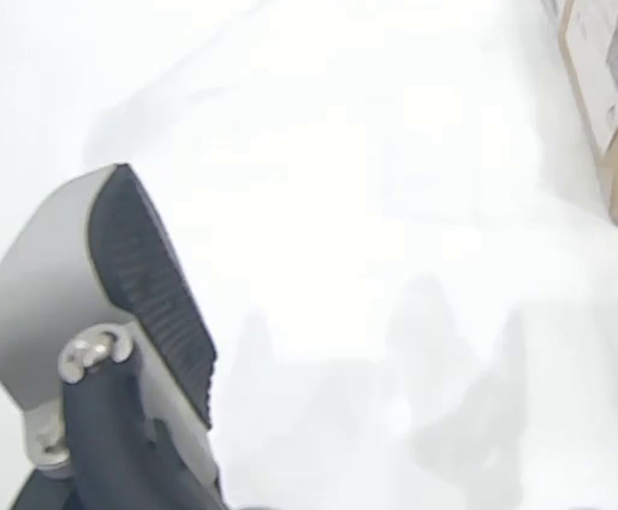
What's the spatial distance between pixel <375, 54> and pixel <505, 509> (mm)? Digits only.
241
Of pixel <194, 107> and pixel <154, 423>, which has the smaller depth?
pixel <154, 423>
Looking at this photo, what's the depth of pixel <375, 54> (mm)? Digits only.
324
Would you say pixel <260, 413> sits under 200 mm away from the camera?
no
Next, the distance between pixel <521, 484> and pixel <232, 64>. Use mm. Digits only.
270
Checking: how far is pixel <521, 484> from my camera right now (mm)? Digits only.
232
